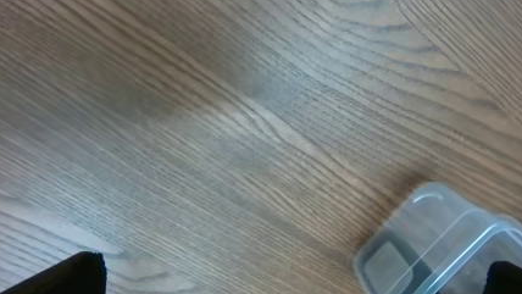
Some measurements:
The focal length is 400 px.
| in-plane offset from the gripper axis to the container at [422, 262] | Right: 9.5 centimetres; down: 14.0 centimetres. |
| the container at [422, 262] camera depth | 29.1 centimetres. |
